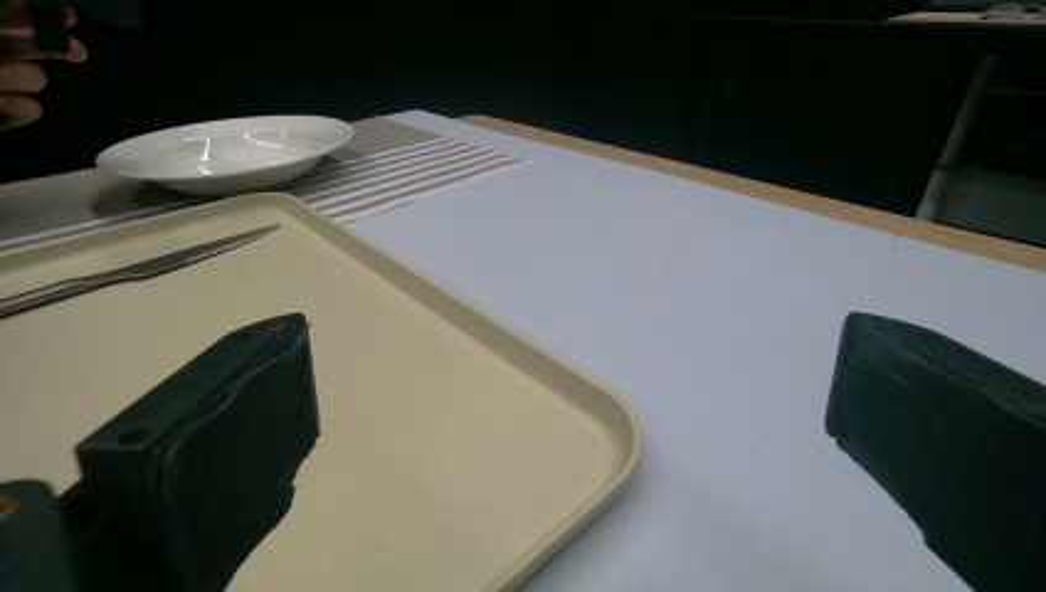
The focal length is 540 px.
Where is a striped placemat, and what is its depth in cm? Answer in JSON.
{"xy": [400, 164], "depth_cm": 52.7}
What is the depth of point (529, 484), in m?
0.19
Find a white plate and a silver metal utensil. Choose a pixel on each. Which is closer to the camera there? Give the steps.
White plate: pixel (228, 156), depth: about 52.1 cm
Silver metal utensil: pixel (151, 267), depth: about 33.6 cm
Comparison: 33.6 < 52.1
Answer: silver metal utensil
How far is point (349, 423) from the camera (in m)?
0.22
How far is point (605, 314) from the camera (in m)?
0.29
